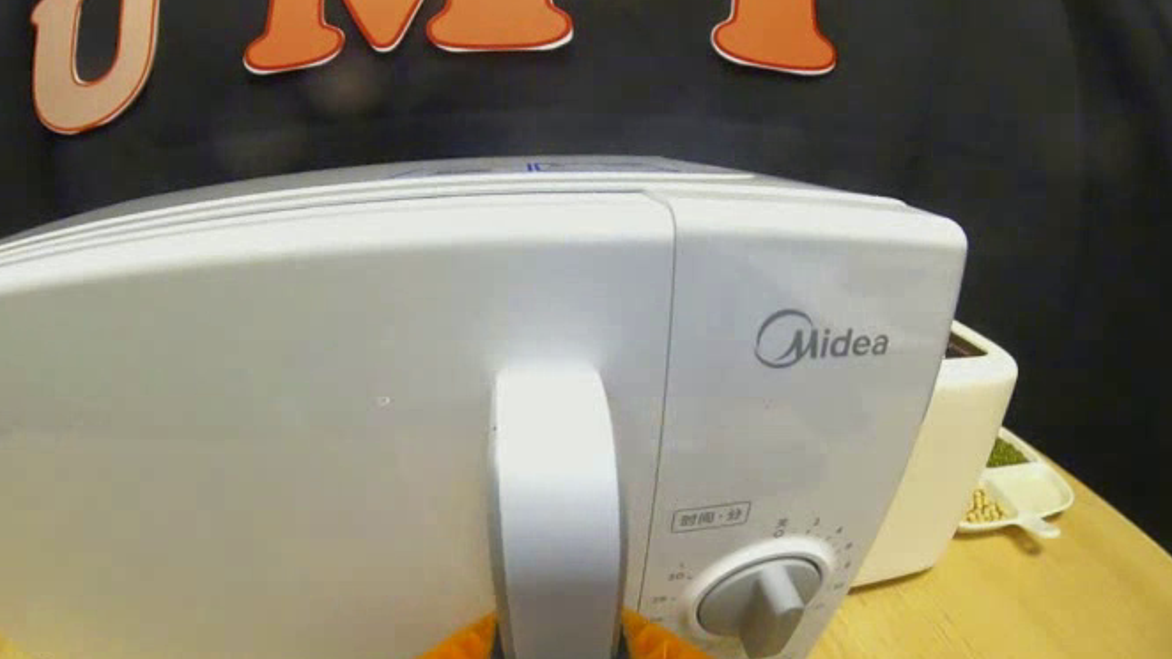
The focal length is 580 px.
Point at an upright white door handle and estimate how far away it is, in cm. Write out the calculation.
Location: (556, 550)
Edge pixels: (493, 564), (622, 564)
Apparent span = 622 - 493 = 129 px
Real span ≈ 2.1 cm
Distance from the camera = focal length × real span / apparent span = 580 × 2.1 / 129 = 9.4 cm
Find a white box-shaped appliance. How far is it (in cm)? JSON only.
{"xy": [948, 461], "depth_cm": 23.9}
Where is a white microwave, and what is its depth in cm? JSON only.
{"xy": [254, 426], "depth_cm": 11.1}
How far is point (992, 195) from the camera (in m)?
0.56
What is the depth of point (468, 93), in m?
0.52
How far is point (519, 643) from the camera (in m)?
0.10
